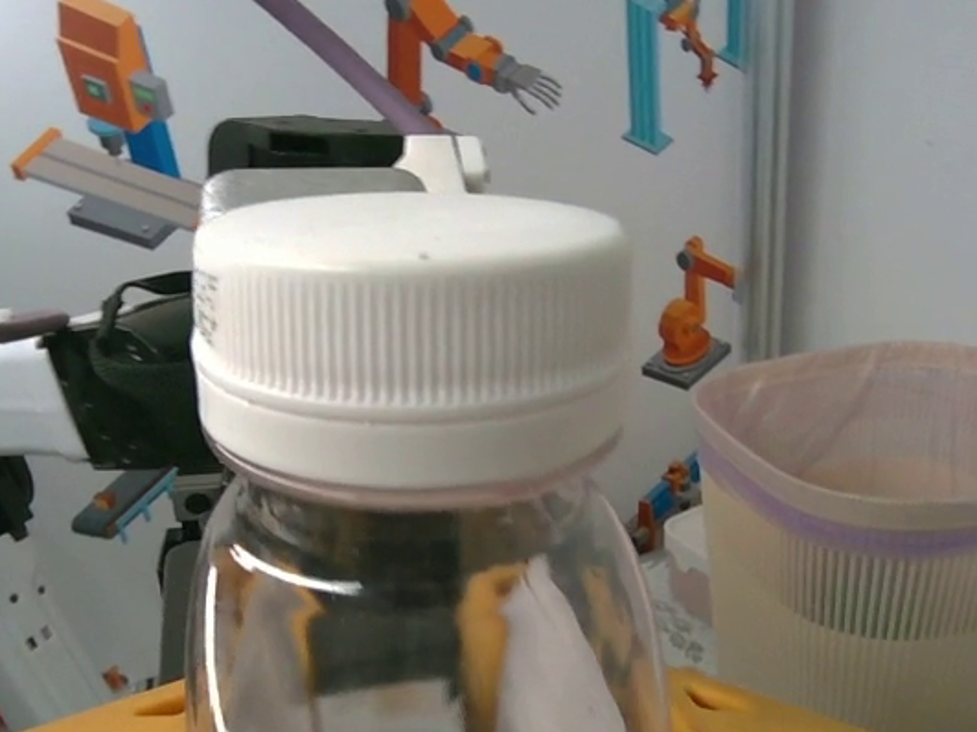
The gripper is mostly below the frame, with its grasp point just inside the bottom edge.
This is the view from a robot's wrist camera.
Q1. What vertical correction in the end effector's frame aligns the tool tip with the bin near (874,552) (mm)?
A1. Down: 169 millimetres

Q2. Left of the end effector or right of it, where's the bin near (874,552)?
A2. Right

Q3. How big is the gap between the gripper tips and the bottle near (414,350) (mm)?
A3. 52 millimetres

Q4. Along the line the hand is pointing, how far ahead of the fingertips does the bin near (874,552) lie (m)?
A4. 0.273 metres

